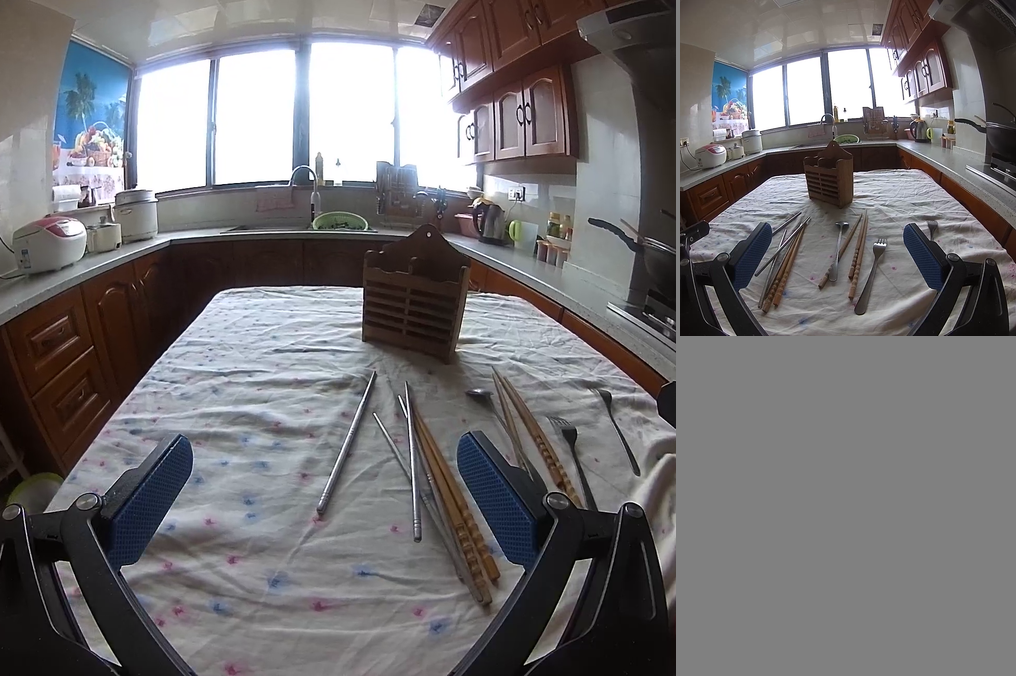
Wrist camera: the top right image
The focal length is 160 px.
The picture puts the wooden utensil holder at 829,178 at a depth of 17.4 inches.
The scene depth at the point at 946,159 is 28.8 inches.
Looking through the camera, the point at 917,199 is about 17.8 inches away.
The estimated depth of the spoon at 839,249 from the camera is 10.9 inches.
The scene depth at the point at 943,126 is 56.3 inches.
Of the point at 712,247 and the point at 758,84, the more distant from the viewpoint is the point at 758,84.
